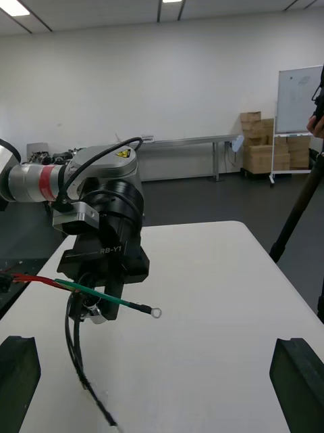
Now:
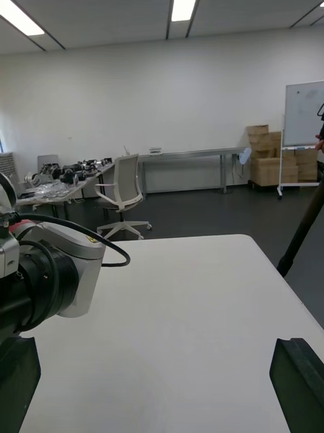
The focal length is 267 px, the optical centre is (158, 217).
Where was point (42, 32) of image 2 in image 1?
[28, 13]
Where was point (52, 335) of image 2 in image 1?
[43, 325]
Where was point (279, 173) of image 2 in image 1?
[271, 161]
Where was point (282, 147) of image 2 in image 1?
[274, 135]
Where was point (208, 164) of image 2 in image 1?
[201, 151]
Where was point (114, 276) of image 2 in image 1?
hidden
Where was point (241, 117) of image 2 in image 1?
[234, 103]
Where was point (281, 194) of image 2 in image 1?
[273, 182]
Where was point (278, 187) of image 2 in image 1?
[270, 175]
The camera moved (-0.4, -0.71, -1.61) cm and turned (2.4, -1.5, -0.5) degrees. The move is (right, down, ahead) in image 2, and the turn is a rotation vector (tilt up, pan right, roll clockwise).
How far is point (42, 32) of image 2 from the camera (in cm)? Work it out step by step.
Match in image 1: (28, 13)
Lens distortion: small
With the camera's turn undone = (28, 13) rotated by (-2.4, 1.5, 0.5) degrees = (42, 31)
Shift in y = 31 - 32 = -1 px, too small to triangulate
Estimated depth ~ 416.0 cm
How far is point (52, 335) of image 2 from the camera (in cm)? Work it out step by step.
Match in image 1: (43, 325)
Lens distortion: small
With the camera's turn undone = (43, 325) rotated by (-2.4, 1.5, 0.5) degrees = (48, 336)
Shift in x = 48 - 52 = -4 px, too small to triangulate
Estimated depth ~ 61.8 cm
